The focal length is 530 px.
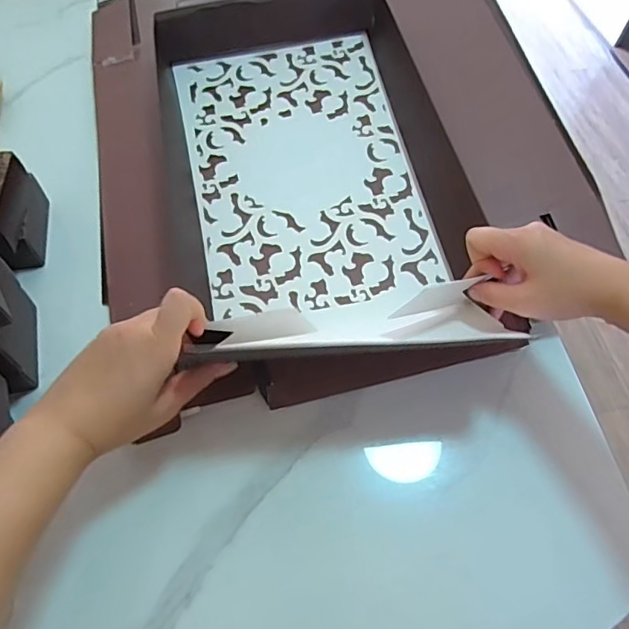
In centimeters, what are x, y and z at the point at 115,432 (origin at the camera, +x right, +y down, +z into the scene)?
(-13.1, 7.8, 35.6)

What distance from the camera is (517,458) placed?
1.490 feet

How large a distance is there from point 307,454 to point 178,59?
1.613 ft

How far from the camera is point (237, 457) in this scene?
1.472 ft

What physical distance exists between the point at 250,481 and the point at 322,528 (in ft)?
0.228

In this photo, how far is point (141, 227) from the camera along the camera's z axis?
546 mm

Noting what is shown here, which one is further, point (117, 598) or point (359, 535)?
point (359, 535)

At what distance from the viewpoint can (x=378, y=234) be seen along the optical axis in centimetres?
52.8

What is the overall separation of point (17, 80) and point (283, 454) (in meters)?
0.582

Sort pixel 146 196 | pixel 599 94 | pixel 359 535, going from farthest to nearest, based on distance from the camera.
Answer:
1. pixel 599 94
2. pixel 146 196
3. pixel 359 535

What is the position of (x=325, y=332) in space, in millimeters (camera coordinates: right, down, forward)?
(10, 15, 459)

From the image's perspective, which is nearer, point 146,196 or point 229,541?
point 229,541

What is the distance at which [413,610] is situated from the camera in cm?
41.7

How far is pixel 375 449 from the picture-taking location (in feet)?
1.525

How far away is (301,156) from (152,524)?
38.5 cm

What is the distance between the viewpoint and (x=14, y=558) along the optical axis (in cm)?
29.3

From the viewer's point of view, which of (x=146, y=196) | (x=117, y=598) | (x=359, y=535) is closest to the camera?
(x=117, y=598)

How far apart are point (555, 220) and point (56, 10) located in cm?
72.5

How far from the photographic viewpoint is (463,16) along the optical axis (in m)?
0.611

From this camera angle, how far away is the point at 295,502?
44.4 centimetres

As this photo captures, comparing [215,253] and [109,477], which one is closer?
[109,477]

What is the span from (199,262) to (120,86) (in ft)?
0.957

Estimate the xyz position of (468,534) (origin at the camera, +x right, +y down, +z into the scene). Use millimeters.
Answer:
(126, 179, 437)
